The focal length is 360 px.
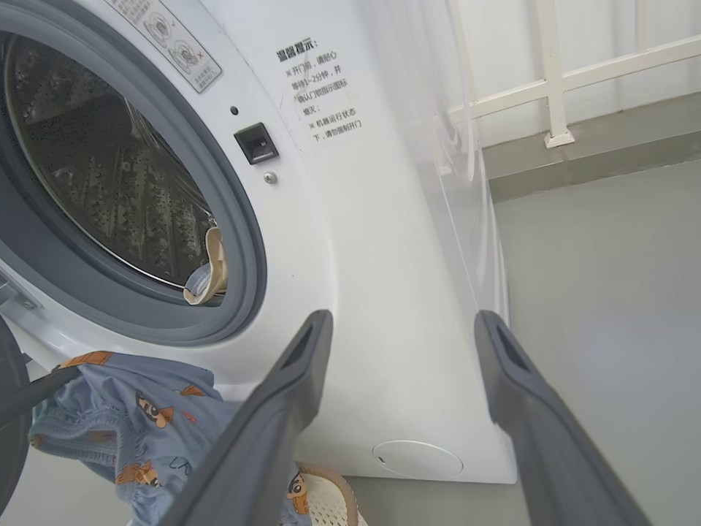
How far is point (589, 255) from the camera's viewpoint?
585 millimetres

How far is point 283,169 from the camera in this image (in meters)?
0.217

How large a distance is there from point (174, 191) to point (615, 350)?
0.723 meters

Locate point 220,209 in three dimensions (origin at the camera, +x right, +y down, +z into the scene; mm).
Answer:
(-86, -36, 251)

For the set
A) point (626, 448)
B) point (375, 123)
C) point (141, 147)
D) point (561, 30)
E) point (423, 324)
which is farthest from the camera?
point (561, 30)

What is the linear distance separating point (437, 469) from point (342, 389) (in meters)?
0.158

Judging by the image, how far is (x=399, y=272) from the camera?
0.697ft

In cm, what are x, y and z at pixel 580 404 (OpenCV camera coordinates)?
(28.1, 17.4, 41.1)

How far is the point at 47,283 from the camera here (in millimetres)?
388

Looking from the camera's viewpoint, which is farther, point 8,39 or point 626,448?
point 626,448

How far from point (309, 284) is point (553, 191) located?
73.3 cm

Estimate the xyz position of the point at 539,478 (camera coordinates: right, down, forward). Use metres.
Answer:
(0.033, 0.038, 0.059)

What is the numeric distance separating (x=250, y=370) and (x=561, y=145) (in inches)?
32.36

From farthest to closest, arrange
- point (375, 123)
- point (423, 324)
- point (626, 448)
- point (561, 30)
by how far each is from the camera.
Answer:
point (561, 30) → point (626, 448) → point (423, 324) → point (375, 123)

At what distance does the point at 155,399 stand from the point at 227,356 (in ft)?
0.283

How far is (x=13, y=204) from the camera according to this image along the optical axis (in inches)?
15.08

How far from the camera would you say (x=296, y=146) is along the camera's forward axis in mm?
187

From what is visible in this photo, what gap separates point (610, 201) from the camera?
0.668m

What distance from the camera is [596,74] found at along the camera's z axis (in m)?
0.725

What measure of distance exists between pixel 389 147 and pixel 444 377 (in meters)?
0.179

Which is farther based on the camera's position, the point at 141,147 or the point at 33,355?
the point at 141,147

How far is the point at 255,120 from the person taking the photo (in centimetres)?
20.4

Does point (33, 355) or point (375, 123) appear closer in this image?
point (375, 123)
